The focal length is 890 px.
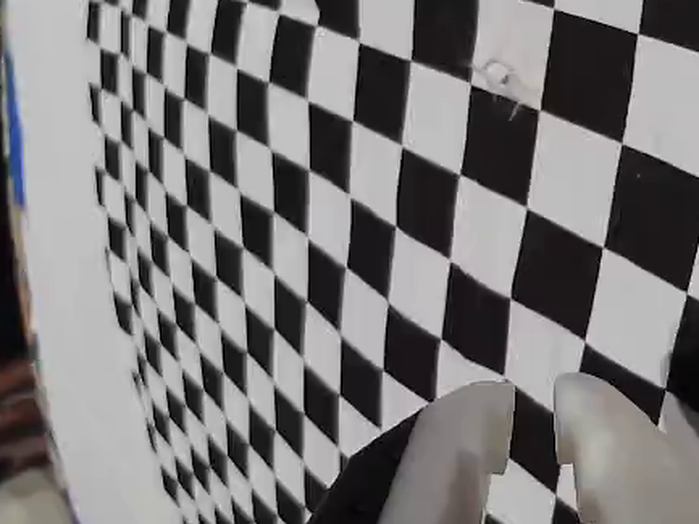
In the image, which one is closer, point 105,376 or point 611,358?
point 611,358

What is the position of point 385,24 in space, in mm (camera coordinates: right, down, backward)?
(7, -54, -195)

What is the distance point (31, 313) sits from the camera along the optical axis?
0.641 meters

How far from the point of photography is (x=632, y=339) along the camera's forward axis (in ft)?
0.508

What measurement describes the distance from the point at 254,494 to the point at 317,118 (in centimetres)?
16.6

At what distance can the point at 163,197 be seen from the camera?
0.332 metres

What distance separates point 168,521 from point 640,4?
39.5 centimetres

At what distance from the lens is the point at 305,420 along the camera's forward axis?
27.4 cm

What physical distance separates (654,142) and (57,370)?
1.780 ft

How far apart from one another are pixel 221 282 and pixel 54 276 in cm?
27.7

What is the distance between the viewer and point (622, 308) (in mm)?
155

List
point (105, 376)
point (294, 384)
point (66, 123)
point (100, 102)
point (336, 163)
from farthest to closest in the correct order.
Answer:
point (105, 376) > point (66, 123) > point (100, 102) > point (294, 384) > point (336, 163)

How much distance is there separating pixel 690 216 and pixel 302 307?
0.140 m

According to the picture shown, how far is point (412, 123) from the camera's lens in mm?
195

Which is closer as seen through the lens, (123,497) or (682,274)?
(682,274)

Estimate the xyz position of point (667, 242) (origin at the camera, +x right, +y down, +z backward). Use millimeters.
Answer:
(54, -3, -144)

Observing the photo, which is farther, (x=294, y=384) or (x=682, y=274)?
(x=294, y=384)

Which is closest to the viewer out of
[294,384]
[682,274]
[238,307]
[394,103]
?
[682,274]

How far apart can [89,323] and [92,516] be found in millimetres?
252

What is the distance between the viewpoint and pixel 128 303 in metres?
0.408

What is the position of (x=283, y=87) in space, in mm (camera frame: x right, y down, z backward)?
(-19, -47, -238)

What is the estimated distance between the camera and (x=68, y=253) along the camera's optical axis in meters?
0.490

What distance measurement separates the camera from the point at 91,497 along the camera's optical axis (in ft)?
2.073
